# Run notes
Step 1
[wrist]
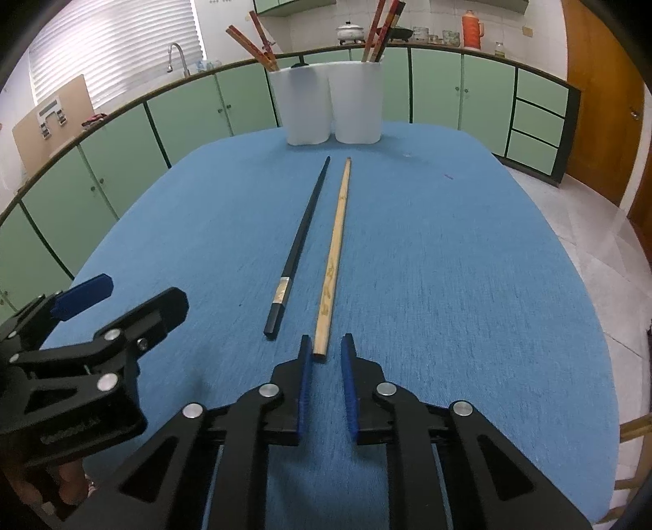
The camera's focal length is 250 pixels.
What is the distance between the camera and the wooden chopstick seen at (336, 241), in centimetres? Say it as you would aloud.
Seventeen centimetres.

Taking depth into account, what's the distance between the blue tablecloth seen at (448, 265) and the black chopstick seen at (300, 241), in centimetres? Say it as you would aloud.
Eleven centimetres.

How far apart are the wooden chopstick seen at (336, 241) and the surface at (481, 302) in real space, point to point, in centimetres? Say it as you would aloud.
Eleven centimetres.

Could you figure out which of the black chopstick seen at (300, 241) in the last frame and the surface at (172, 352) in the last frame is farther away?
The black chopstick seen at (300, 241) in the last frame.

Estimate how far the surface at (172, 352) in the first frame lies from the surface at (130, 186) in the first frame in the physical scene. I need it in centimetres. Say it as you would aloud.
One hundred forty-four centimetres.

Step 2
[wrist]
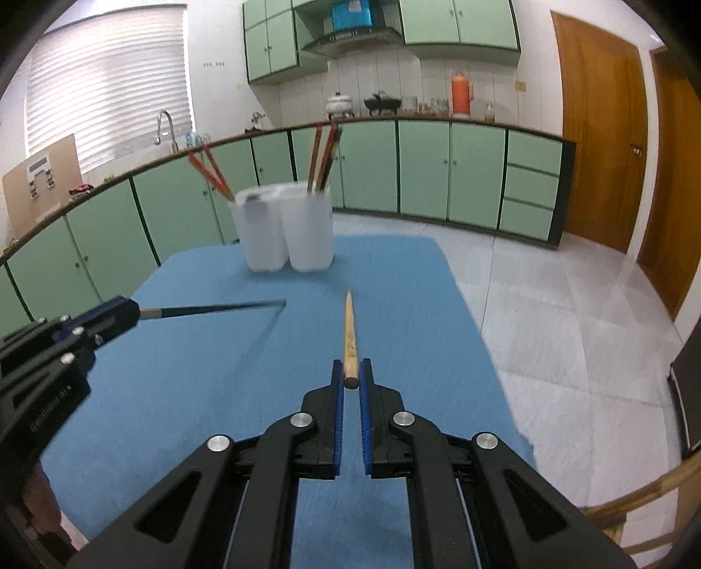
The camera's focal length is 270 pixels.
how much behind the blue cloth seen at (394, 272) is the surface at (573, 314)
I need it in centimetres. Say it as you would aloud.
Fifty-eight centimetres.

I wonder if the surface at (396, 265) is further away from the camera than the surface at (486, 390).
Yep.

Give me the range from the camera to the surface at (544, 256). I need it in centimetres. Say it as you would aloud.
One hundred forty-one centimetres.

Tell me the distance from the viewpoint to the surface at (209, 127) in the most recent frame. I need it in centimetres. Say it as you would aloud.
One hundred seventy-four centimetres.

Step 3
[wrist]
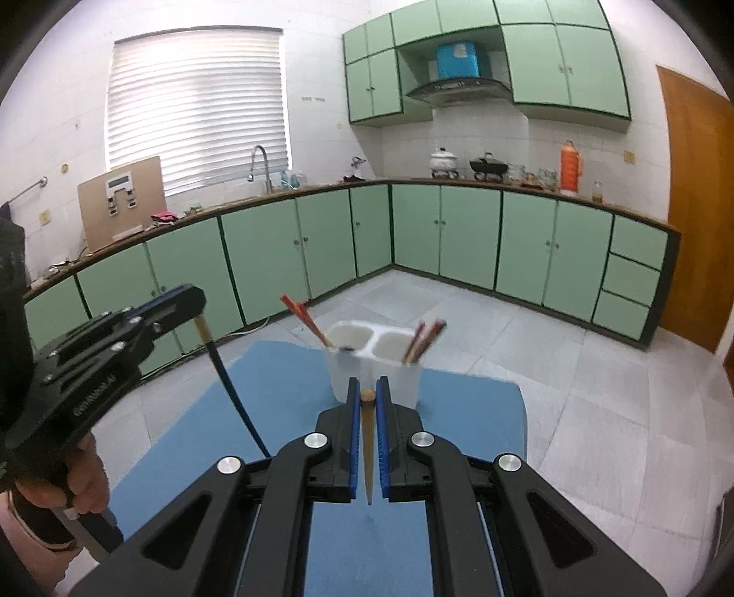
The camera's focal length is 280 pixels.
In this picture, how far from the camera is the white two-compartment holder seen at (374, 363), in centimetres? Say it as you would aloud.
Thirty-eight centimetres.

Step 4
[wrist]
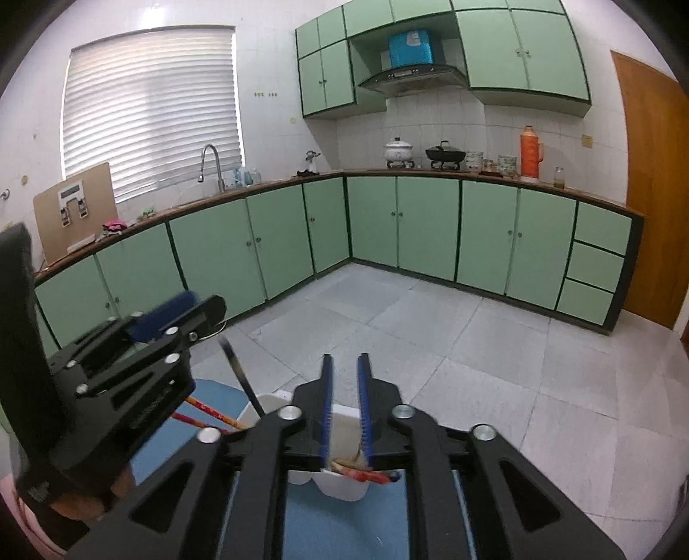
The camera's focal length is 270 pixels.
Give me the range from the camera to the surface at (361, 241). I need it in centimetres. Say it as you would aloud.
Two hundred sixteen centimetres.

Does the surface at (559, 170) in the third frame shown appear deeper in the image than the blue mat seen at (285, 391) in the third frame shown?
Yep.

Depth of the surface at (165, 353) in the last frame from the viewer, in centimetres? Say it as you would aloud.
Ten centimetres.

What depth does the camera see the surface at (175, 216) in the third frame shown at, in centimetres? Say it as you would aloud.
One hundred fifteen centimetres.

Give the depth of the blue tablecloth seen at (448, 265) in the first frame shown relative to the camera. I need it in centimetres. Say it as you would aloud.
Fifteen centimetres.

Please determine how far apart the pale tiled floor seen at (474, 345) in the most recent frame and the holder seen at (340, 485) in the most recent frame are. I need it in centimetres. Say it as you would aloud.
One hundred twenty centimetres.

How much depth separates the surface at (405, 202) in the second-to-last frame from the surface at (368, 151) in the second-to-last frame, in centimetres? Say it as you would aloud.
Forty-two centimetres.

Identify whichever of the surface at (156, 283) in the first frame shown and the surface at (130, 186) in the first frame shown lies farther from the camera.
The surface at (130, 186) in the first frame shown.

